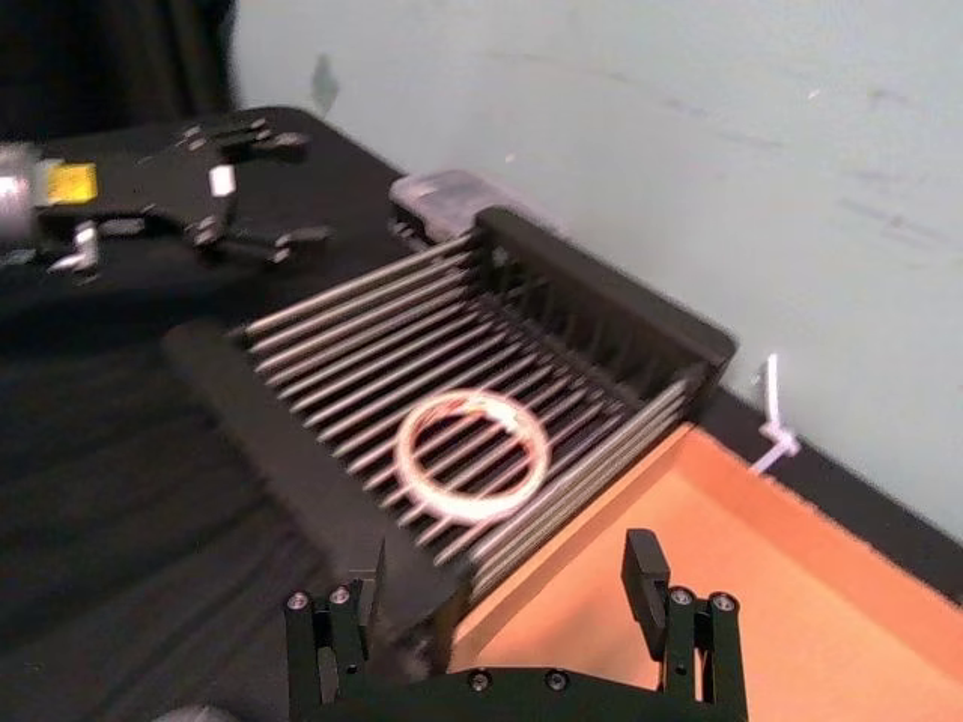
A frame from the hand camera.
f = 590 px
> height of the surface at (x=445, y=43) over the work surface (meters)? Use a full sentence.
Measured up from the work surface, the surface at (x=445, y=43) is at 0.154 m.
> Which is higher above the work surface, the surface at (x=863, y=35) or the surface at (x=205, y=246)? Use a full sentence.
Of the surface at (x=863, y=35) and the surface at (x=205, y=246), the surface at (x=863, y=35) is higher.
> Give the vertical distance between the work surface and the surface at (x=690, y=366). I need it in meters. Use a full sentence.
Measured up from the work surface, the surface at (x=690, y=366) is at 0.080 m.
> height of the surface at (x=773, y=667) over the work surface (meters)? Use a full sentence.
The surface at (x=773, y=667) is 0.000 m above the work surface.
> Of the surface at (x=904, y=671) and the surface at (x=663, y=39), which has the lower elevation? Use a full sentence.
The one that's lower is the surface at (x=904, y=671).
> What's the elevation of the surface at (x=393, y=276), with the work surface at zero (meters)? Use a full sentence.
The surface at (x=393, y=276) is 0.071 m above the work surface.
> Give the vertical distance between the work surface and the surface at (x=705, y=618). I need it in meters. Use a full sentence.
Relative to the work surface, the height of the surface at (x=705, y=618) is 0.173 m.
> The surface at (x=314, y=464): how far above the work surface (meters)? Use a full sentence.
The surface at (x=314, y=464) is 0.087 m above the work surface.
